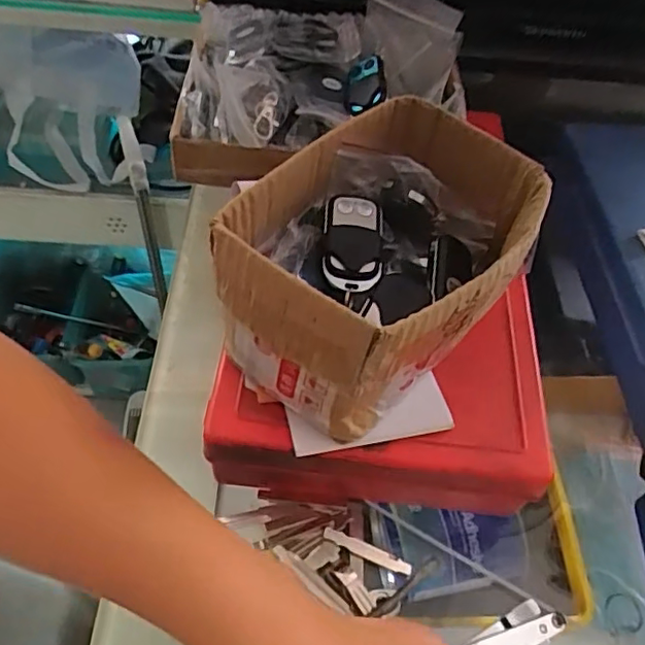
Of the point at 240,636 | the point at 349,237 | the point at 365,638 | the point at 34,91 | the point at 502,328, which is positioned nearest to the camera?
the point at 240,636

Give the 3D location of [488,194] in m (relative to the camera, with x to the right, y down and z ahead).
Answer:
(0.089, -0.069, 0.326)

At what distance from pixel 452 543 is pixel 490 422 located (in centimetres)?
24.6

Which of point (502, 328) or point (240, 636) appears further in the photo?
point (502, 328)

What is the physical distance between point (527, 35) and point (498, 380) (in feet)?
1.181

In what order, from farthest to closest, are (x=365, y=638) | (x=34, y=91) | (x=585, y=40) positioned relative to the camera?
(x=34, y=91) → (x=585, y=40) → (x=365, y=638)

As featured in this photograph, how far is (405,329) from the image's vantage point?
9.24 inches

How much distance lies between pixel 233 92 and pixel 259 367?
0.198 metres

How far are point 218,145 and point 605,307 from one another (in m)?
0.476

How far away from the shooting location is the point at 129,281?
1168 mm

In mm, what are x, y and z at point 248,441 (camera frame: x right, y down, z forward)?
(-37, 60, 308)

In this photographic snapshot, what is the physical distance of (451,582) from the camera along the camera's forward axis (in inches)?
20.60

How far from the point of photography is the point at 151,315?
1176 mm

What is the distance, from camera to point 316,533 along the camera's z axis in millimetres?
341

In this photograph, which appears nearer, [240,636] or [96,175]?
[240,636]

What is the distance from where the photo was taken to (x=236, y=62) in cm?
40.1

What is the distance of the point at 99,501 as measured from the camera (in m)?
0.209

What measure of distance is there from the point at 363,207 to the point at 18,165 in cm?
74.1

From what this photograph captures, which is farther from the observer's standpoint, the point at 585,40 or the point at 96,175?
the point at 96,175

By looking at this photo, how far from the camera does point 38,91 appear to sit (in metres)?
0.875

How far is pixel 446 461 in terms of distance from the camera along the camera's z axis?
31.2 cm

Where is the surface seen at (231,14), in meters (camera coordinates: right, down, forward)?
(-0.068, -0.230, 0.456)

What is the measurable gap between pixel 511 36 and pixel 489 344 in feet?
1.109
